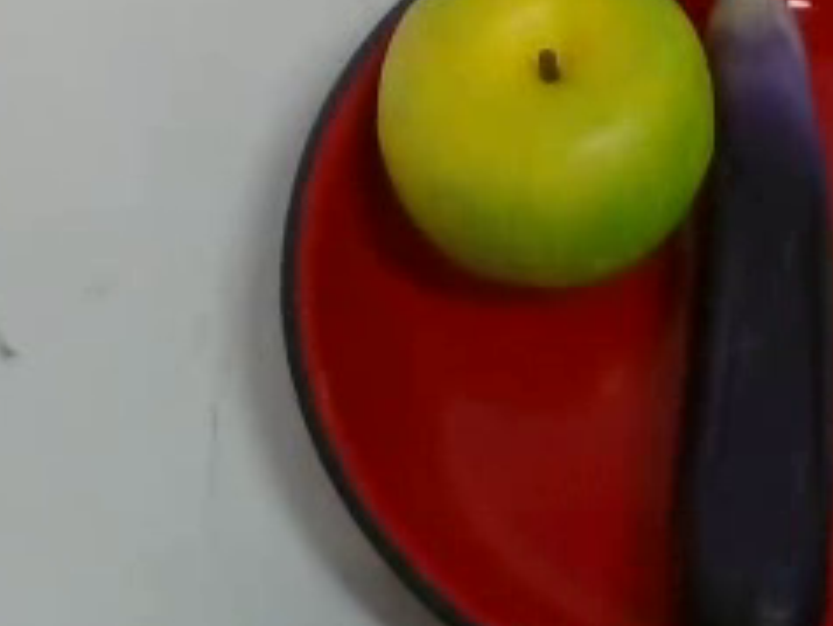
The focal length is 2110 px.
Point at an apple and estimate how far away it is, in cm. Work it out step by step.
Location: (547, 99)
Edge pixels: (379, 115), (712, 115)
Span in the image = 712 - 379 = 333 px
Actual span ≈ 8.0 cm
Depth = focal length * actual span / span in the image = 2110 * 8.0 / 333 = 50.7 cm
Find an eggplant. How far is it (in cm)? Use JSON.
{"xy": [757, 473], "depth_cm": 48.1}
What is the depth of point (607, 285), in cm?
54.2
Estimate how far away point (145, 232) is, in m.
0.542
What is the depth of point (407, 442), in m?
0.517
